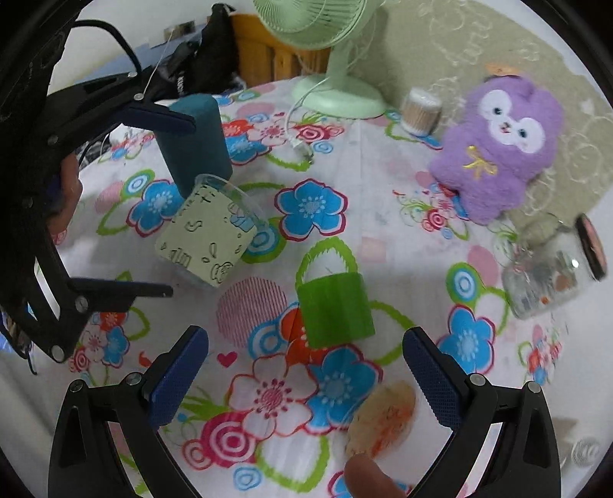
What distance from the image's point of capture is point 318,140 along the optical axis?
0.957 ft

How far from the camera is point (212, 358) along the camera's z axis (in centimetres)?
17.1

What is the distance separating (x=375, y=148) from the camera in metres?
0.294

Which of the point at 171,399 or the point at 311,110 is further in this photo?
the point at 311,110

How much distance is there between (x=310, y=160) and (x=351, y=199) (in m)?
0.075

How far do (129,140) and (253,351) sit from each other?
410 millimetres

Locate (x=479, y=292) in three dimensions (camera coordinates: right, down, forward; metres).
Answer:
(0.195, 0.034, 0.211)

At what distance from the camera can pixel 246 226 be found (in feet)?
0.560

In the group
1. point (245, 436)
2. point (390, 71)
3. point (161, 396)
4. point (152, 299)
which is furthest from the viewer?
point (390, 71)

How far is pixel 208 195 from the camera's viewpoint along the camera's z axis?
155mm

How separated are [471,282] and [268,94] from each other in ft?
1.447

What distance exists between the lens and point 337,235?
22.7 centimetres

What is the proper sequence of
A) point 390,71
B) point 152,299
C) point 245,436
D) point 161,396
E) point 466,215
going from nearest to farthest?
point 161,396 < point 245,436 < point 152,299 < point 466,215 < point 390,71

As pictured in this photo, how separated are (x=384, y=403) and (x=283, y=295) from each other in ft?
0.407

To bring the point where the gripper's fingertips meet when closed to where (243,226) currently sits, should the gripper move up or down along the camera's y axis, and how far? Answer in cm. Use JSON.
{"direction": "up", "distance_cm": 6.2}

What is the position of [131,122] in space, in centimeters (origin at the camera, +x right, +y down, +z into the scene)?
(-11.0, -8.9, 9.9)

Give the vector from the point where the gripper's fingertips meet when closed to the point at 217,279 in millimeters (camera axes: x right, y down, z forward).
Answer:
(-66, -24, 35)

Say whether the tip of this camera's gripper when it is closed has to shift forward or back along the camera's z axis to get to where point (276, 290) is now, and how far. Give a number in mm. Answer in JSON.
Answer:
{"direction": "forward", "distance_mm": 71}

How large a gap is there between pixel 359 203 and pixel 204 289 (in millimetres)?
180

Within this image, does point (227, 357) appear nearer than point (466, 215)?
Yes

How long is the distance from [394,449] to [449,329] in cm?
12.4

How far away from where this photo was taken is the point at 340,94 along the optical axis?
1.065 ft

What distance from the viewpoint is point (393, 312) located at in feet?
0.650

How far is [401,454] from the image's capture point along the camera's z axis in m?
0.141

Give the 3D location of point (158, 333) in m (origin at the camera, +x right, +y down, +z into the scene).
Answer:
(-0.131, 0.064, 0.175)

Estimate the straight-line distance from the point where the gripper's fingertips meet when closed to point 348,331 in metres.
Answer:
0.031

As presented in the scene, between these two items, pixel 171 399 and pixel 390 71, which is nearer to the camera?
pixel 171 399
